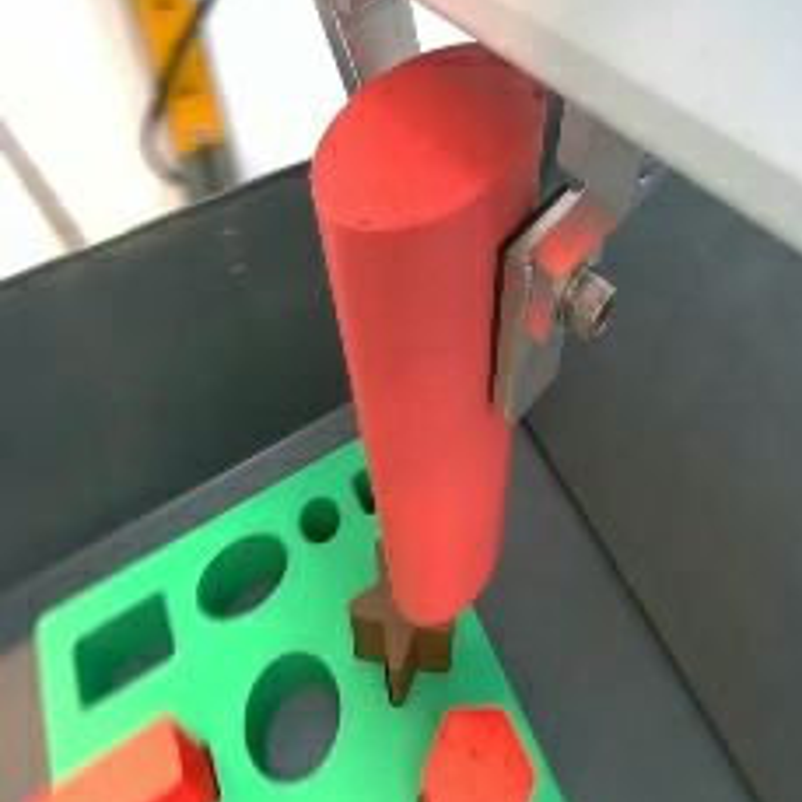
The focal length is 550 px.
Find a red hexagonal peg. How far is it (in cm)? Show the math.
Pixel: (478, 782)
Edges: (422, 789), (530, 789)
Apparent size = 530 - 422 = 108 px
Physical size ~ 4.8 cm
Depth = focal length * physical size / apparent size = 550 * 4.8 / 108 = 24.4 cm
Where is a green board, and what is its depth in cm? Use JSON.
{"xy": [190, 632], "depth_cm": 31.7}
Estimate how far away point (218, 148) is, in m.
0.378
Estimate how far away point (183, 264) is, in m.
0.347
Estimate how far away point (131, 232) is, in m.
0.327
